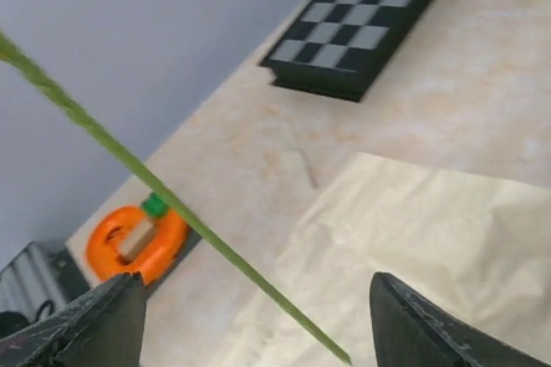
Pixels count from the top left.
Stitching this image onto the right end of a panorama, would the paper at (525,255) sit nearer the stitch line than the far edge?
A. no
B. yes
A
To move the paper at (525,255) toward the middle of the image, do I slide it left or right?
A. right
B. left
B
